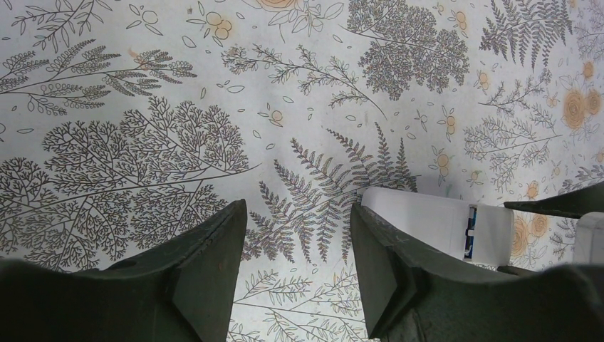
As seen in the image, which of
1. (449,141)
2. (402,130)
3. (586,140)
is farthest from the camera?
(586,140)

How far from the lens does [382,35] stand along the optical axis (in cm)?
24.2

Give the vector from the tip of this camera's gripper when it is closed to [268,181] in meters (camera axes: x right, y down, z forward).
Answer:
(-0.021, -0.014, 0.059)

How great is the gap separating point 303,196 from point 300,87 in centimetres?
7.6

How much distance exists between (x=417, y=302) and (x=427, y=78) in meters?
0.238

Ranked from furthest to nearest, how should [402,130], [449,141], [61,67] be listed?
[449,141]
[402,130]
[61,67]

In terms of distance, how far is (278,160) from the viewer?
0.210m

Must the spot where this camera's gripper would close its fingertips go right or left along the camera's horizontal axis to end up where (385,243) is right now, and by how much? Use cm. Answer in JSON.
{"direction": "right", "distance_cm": 2.7}

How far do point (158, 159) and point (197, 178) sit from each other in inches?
0.99

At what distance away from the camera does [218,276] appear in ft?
0.330

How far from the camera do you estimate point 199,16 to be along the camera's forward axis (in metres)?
0.189

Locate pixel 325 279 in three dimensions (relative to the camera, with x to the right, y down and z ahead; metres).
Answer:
(0.016, 0.078, 0.225)

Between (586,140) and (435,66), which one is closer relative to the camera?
(435,66)

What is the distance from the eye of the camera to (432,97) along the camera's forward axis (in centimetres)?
26.4

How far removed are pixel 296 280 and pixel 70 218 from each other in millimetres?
142

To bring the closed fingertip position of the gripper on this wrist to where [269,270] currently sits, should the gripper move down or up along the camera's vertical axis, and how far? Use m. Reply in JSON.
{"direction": "down", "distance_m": 0.047}

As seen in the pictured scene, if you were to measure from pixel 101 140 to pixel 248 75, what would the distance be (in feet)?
0.311

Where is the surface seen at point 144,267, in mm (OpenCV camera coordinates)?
(-37, 22, 71)

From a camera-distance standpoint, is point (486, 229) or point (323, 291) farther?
point (486, 229)

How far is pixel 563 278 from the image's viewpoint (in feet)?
0.111

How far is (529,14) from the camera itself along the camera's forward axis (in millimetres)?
315

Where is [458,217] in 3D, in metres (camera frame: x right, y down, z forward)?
(0.129, 0.036, 0.254)

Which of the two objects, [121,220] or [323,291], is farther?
[323,291]

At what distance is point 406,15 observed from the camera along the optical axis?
25.1 cm

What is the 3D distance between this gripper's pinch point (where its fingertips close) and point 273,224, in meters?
0.065

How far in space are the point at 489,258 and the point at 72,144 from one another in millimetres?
305

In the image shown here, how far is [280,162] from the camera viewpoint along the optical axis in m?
0.211
